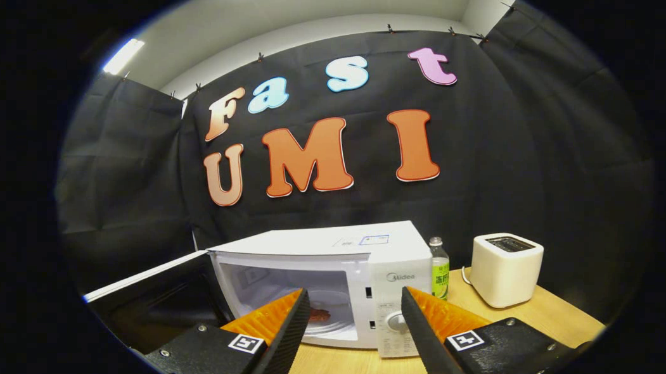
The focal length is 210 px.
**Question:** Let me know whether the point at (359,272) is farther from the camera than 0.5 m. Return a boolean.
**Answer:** False

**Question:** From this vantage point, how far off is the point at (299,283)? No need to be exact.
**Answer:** 0.50 m.

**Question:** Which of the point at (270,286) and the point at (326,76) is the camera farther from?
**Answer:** The point at (326,76).

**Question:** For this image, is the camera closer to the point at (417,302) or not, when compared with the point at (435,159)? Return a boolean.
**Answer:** True

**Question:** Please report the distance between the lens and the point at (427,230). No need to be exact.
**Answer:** 0.58 m.

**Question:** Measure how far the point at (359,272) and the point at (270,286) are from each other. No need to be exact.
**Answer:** 0.35 m.

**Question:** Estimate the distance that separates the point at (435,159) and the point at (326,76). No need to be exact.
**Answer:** 0.58 m.

